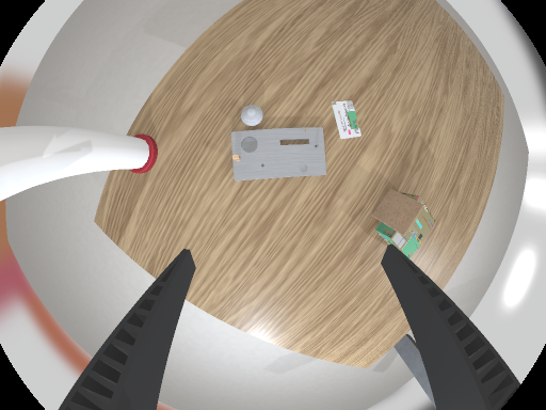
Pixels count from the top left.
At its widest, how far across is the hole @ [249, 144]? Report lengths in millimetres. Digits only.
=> 32
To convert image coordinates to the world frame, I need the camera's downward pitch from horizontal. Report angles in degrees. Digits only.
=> 80
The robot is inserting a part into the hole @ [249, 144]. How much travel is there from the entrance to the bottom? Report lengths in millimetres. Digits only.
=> 10
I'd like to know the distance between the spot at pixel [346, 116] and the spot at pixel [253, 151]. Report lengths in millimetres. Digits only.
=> 217
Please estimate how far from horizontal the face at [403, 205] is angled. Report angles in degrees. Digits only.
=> 68
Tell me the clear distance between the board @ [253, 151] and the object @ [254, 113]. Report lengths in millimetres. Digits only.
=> 8
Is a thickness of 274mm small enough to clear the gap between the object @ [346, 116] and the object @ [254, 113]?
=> no
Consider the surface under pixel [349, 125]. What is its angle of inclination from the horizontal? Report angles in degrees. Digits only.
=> 0
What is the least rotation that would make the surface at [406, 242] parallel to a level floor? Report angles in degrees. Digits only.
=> 0
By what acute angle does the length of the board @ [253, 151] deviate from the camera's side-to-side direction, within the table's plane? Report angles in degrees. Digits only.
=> 4
